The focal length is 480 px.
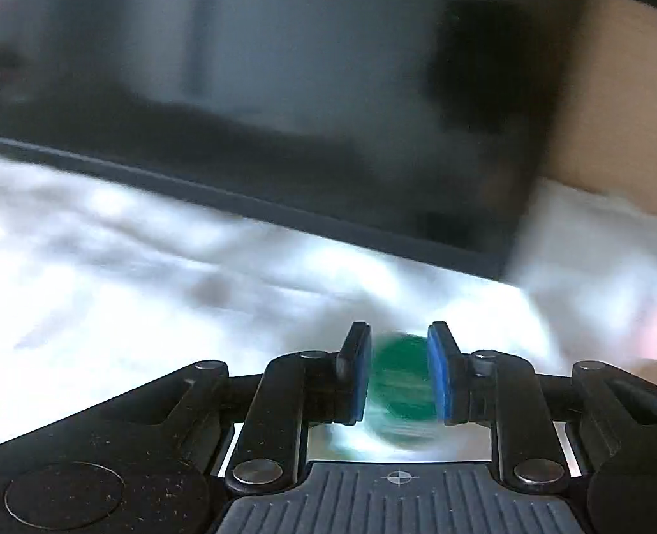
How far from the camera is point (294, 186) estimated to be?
0.33 metres

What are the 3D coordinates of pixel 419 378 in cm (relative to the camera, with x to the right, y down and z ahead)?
(4.9, 6.2, 25.7)

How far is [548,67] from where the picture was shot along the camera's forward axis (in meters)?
0.24

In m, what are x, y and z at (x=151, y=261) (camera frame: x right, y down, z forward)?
(-0.140, -0.002, 0.359)

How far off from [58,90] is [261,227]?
0.22m

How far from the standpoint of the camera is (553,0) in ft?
0.72

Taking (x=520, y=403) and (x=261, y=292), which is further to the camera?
(x=261, y=292)

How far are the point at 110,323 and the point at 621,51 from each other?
0.46 meters

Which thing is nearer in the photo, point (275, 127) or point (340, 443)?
point (340, 443)

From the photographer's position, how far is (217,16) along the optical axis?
0.28m

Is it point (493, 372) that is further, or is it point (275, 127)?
point (275, 127)

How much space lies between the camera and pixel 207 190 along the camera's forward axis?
1.157 feet

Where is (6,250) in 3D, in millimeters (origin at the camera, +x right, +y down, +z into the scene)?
(-275, -6, 336)

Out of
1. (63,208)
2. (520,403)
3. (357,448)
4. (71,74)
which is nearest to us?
(520,403)

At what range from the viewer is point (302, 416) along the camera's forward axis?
79 millimetres

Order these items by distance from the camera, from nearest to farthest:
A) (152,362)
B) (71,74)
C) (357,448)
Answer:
(357,448) < (152,362) < (71,74)

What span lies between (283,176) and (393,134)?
0.276 feet

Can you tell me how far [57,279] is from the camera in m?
0.33

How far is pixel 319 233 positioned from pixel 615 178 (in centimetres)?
28.7

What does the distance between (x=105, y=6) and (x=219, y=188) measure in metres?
0.17

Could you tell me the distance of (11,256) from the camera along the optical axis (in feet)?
1.09

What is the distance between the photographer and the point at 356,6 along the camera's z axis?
10.00 inches

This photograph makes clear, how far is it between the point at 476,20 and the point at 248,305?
242 mm
